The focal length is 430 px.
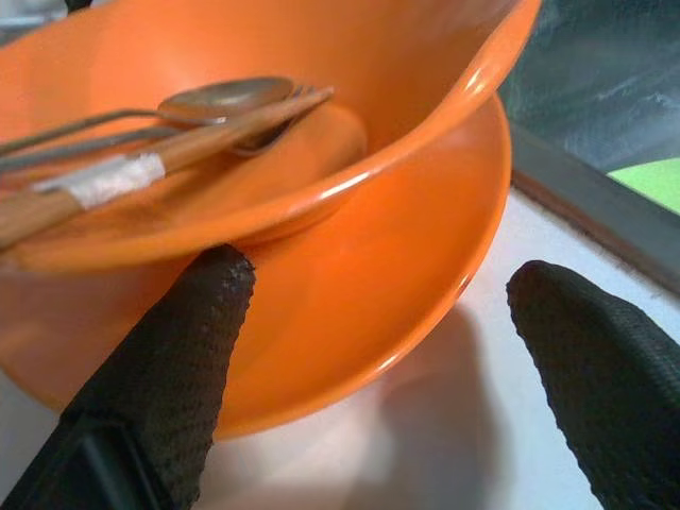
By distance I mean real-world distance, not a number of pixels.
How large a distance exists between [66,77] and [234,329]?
0.448ft

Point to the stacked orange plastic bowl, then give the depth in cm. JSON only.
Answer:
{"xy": [320, 129], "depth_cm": 16.7}

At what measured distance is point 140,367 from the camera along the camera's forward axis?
0.202 ft

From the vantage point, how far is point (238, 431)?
0.10 m

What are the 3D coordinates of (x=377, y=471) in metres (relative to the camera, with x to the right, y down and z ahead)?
(0.008, 0.053, 0.103)

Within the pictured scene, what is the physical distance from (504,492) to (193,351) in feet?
0.25

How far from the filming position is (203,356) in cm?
7.2

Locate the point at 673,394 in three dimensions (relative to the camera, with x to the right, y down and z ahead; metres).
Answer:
(0.046, 0.019, 0.058)

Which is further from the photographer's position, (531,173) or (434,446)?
(531,173)

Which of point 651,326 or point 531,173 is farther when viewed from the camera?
point 531,173

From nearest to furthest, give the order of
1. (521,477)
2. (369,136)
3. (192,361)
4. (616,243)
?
1. (192,361)
2. (521,477)
3. (616,243)
4. (369,136)

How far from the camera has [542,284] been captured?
9.0 cm

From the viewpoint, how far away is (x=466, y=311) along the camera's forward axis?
0.12 m

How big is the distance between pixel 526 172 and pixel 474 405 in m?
0.09

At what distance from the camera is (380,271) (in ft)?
0.42

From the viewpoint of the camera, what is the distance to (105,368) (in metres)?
0.06

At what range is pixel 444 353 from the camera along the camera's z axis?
11.6 cm

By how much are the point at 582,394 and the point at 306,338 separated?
6.7 centimetres
